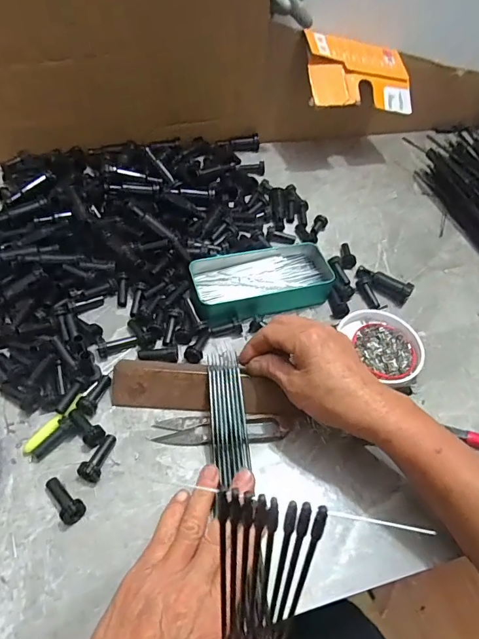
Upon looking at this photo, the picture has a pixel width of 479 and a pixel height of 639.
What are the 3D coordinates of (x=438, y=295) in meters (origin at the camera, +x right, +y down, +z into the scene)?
(0.238, -0.029, 0.502)

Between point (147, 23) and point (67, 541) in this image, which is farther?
point (147, 23)

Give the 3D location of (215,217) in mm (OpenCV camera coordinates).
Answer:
(-30, -129, 535)

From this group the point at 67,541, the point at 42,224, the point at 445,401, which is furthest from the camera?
the point at 42,224

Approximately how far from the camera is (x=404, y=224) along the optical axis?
58.2 centimetres

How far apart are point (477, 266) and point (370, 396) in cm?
33.3

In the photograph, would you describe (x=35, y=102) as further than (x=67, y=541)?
Yes

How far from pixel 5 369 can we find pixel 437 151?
26.54 inches

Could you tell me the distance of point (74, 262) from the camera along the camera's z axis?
1.500 feet

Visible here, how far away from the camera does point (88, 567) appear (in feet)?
0.999

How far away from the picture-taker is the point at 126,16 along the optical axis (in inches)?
20.43

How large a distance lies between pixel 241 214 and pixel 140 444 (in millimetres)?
320

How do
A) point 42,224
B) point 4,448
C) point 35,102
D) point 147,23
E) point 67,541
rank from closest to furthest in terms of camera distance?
point 67,541, point 4,448, point 42,224, point 147,23, point 35,102

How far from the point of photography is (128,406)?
380 mm

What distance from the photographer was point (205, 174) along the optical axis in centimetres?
56.8

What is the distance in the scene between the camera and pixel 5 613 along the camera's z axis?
0.285 m

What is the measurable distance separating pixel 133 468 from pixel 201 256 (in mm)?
236

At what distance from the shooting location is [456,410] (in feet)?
1.349

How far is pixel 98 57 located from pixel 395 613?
1.245 meters

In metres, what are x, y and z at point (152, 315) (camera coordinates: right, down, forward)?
(-0.091, -0.004, 0.438)

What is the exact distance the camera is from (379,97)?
0.602 metres

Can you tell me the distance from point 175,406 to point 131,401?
40 mm

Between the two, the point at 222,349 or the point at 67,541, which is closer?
the point at 67,541
